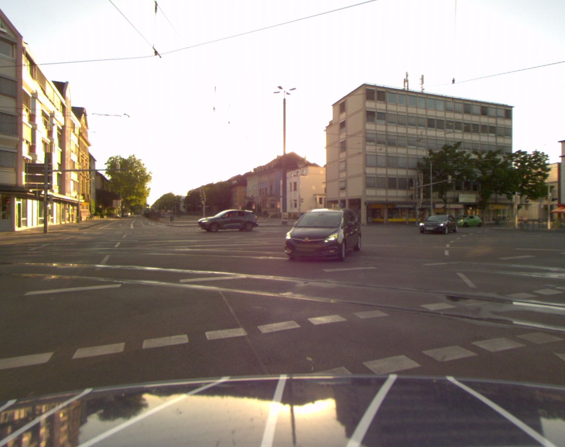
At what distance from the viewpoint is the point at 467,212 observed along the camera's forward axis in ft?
170

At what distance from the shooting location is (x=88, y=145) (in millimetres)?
66928

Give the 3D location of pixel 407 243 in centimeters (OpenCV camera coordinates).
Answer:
(625, 100, 1619)

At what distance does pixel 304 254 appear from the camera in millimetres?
10301

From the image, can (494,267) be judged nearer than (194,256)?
Yes

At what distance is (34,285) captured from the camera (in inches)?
284

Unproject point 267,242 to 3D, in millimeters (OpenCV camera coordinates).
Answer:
(-771, 987, 17477)

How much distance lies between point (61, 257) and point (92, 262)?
232 cm

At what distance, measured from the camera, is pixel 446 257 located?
1127 centimetres

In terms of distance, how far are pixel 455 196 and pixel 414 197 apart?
11.4 m

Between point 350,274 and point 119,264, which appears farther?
point 119,264

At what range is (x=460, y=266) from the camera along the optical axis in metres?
9.44

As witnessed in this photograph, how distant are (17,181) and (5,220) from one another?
133 inches

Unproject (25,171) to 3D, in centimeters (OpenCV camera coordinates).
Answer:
(-2413, -494, 3045)

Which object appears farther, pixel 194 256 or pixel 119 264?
pixel 194 256

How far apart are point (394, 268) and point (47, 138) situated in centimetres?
4074

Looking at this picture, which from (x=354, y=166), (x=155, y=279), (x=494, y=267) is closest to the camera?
(x=155, y=279)

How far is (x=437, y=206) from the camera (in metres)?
47.3

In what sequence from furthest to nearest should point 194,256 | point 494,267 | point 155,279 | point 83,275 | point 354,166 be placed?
1. point 354,166
2. point 194,256
3. point 494,267
4. point 83,275
5. point 155,279

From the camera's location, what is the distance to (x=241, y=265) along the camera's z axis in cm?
973

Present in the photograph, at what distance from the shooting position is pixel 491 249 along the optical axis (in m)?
13.3

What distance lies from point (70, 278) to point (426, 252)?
460 inches

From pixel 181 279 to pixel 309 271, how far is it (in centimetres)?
315
